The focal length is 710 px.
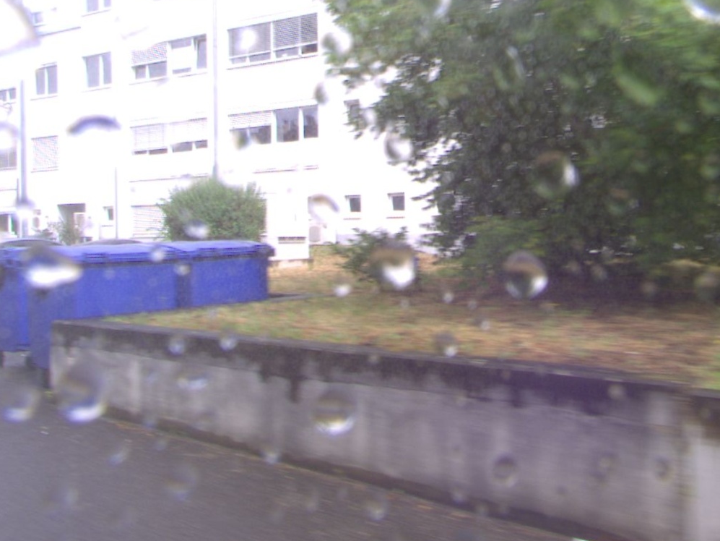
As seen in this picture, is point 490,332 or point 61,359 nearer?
point 490,332

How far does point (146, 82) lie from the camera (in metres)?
29.2

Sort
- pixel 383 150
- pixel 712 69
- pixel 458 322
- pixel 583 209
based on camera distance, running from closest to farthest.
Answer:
1. pixel 712 69
2. pixel 458 322
3. pixel 583 209
4. pixel 383 150

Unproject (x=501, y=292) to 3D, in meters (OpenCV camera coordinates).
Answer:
(1.61, 0.24, 7.96)

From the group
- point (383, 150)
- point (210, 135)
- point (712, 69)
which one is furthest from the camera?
point (210, 135)

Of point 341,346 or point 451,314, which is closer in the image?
point 341,346

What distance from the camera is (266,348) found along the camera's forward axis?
15.9 ft

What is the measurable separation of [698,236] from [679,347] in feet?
5.77

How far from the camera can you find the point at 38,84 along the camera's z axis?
110 feet

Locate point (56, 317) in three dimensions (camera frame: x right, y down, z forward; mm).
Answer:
(-2748, 407, 6932)

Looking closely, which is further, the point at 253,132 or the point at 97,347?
the point at 253,132

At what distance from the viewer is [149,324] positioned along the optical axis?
6204mm

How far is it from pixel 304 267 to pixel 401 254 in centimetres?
836

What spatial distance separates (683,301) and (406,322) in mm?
3086

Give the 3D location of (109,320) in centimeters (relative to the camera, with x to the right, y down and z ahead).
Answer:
(-213, 40, 645)

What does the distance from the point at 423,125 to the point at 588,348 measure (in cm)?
343

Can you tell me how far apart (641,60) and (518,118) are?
2835 mm

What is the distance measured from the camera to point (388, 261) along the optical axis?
8.58 metres

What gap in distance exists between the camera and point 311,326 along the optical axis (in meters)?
5.55

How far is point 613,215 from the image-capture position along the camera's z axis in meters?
6.11

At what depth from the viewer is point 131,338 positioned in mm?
5831

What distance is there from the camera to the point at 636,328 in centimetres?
498

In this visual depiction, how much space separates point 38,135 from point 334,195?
53.4 feet
